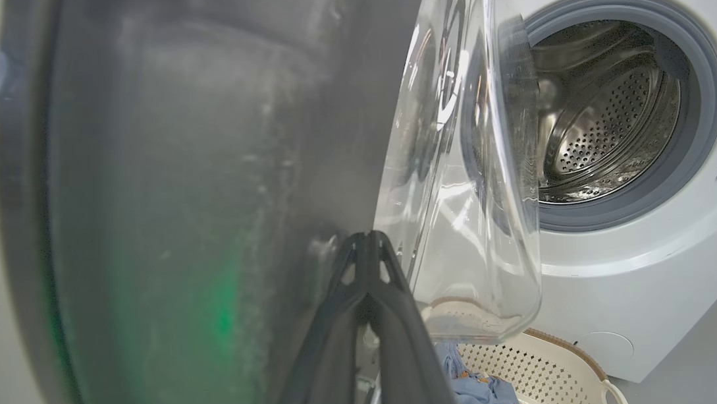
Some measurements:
- Quick one: depth of the spot at (577,308)? Round it.
- 53 centimetres
- Estimate the distance from the camera to the spot at (707,184). Round it.
- 40 centimetres
- Distance between the spot at (639,218) and the spot at (698,240) please
Round it.
- 8 centimetres
- Give me the range from the camera to the spot at (578,352). Round it.
- 49 centimetres
